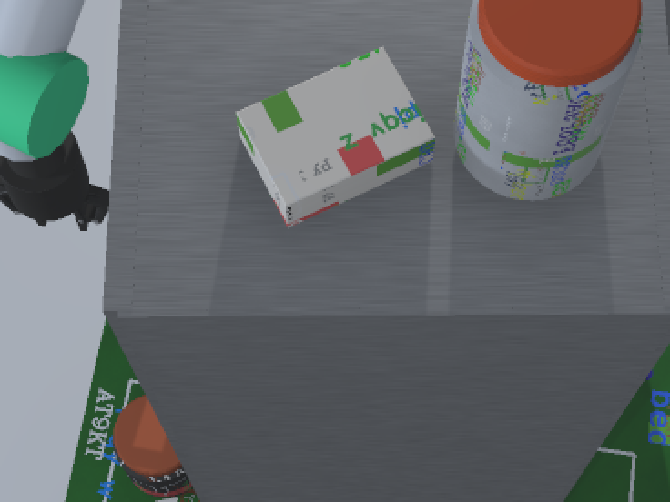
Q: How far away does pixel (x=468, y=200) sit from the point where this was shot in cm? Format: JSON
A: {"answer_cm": 81.3}
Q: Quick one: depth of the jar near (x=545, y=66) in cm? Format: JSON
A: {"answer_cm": 67.6}
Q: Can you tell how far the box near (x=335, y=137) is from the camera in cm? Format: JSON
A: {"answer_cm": 79.3}
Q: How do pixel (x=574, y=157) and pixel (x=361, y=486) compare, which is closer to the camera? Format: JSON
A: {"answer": "pixel (x=574, y=157)"}
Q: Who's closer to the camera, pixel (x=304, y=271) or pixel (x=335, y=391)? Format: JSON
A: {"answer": "pixel (x=304, y=271)"}
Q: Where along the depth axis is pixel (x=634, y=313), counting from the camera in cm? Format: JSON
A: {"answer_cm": 78.7}
